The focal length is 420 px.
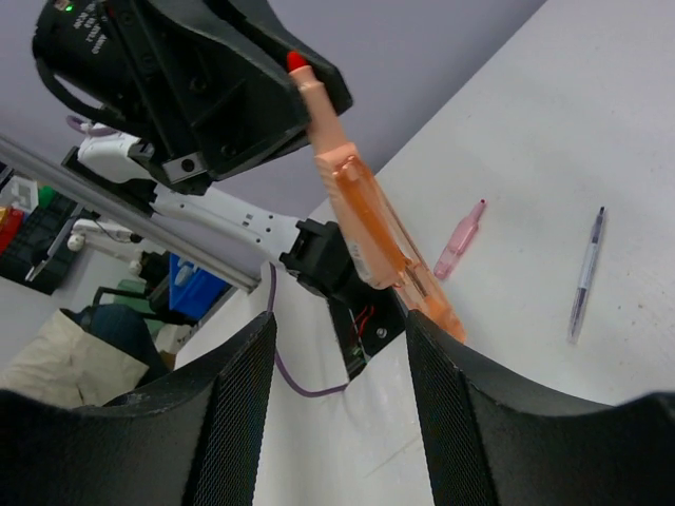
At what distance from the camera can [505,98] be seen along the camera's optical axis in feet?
1.995

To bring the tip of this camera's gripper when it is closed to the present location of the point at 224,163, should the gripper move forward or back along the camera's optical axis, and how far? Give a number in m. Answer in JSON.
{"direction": "forward", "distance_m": 0.029}

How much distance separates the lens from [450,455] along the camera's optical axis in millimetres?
88

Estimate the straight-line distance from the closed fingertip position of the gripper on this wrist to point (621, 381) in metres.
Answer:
0.304

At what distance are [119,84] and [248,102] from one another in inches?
5.31

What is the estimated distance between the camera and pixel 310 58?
0.127m

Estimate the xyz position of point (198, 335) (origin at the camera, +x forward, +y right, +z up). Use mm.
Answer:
(968, -344, -178)

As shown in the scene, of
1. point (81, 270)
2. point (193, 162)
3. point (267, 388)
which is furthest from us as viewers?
point (81, 270)

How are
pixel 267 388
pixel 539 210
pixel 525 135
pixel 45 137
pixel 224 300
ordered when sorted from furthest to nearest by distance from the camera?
1. pixel 224 300
2. pixel 45 137
3. pixel 525 135
4. pixel 539 210
5. pixel 267 388

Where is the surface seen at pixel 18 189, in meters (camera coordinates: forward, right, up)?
(2.766, -2.210, 0.475)

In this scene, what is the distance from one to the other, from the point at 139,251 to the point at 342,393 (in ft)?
4.057

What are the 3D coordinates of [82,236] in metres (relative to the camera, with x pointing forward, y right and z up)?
(1.373, -0.879, 0.077)

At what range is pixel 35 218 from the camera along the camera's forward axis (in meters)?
2.738

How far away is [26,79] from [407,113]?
1.969ft

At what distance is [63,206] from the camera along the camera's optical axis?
115.30 inches

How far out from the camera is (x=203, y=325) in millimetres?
991

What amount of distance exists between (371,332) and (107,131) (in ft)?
1.262

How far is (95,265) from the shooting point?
2960 millimetres

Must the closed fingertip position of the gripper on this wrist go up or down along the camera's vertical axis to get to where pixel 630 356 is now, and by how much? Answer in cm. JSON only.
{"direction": "down", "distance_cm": 6.3}

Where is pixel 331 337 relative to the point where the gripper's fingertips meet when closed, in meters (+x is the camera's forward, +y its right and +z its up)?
(0.472, -0.020, -0.099)

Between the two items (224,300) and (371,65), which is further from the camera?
(224,300)

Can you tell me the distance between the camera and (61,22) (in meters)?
0.217

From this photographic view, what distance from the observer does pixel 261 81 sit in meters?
0.132

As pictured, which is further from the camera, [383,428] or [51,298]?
[51,298]

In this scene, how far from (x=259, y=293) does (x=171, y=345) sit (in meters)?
2.145

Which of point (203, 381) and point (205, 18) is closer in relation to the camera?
point (203, 381)
